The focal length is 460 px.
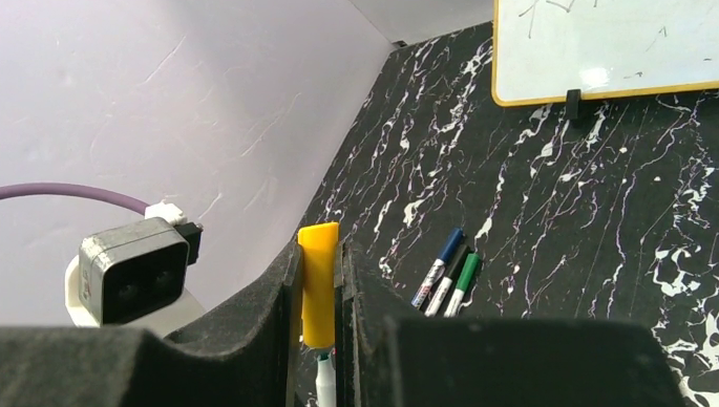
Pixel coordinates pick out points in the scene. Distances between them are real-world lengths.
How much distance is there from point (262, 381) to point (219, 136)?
72.3cm

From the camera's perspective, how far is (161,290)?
21.6 cm

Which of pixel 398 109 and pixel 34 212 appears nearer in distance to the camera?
pixel 34 212

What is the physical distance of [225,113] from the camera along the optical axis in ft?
2.443

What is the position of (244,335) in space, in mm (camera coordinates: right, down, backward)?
(-18, 21, -72)

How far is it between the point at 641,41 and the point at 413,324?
497 millimetres

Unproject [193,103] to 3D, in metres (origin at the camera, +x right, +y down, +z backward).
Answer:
(-0.265, -0.160, -0.714)

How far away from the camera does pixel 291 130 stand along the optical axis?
0.820 m

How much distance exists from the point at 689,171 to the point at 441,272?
25.0cm

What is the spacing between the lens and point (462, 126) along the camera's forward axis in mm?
631

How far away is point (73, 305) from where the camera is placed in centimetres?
20.7

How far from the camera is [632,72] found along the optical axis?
435mm

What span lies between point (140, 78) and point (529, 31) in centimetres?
54.1

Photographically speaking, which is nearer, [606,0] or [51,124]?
[606,0]

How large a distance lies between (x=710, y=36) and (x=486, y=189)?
24.5 centimetres

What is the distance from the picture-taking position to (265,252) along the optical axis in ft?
2.645

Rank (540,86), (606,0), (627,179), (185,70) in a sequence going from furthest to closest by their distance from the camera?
(185,70)
(540,86)
(606,0)
(627,179)

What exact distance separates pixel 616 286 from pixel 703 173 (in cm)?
11.8

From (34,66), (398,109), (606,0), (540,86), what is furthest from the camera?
(398,109)

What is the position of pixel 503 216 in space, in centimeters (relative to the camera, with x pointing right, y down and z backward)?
(15.6, 1.4, -49.9)

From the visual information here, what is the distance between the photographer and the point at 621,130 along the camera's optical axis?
45.3 centimetres

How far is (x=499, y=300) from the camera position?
0.450m

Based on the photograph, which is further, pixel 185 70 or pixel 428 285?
pixel 185 70
